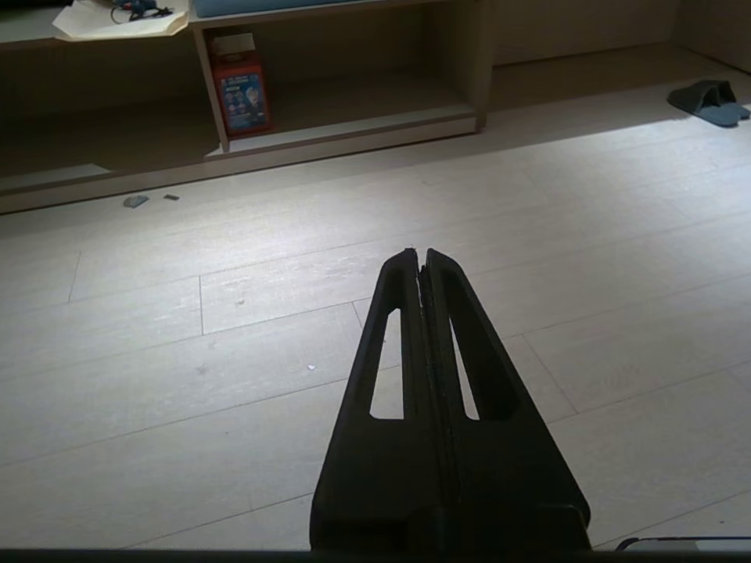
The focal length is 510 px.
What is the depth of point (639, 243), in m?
1.206
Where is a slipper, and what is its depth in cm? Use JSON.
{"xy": [706, 98], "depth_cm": 171.5}
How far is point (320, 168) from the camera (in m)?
1.513
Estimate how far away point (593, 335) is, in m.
0.994
